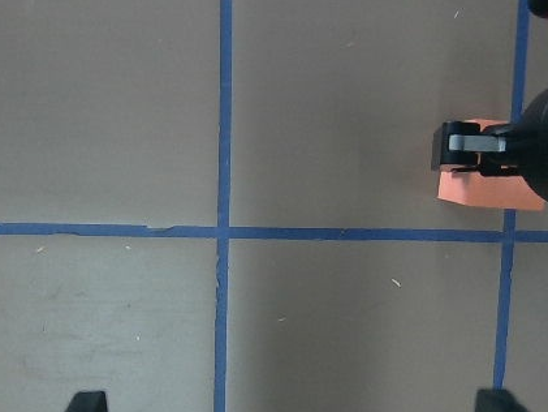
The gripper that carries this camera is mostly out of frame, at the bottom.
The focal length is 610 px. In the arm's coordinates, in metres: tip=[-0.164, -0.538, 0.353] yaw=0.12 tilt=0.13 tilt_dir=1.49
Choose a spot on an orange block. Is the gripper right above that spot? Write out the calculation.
Orange block: at (471, 189)
Where the gripper would land: (258, 268)
Offset right in the picture ≈ 0.162 m
Offset up in the picture ≈ 0.063 m
Picture right, in the arm's axes = (cos(yaw), sin(yaw)) = (cos(0.12), sin(0.12)) = (0.993, 0.120)
Picture up, in the arm's axes = (-sin(yaw), cos(yaw)) = (-0.120, 0.993)
Move = offset right · picture right + offset up · picture up = 0.162 · (0.993, 0.120) + 0.063 · (-0.120, 0.993) = (0.153, 0.082) m
Target = tip + move = (-0.164, -0.538) + (0.153, 0.082) = (-0.011, -0.456) m
Length of the move = √(0.153² + 0.082²) = 0.174 m
Lined up (within 0.02 m)? 0.174 ≥ 0.02, so no
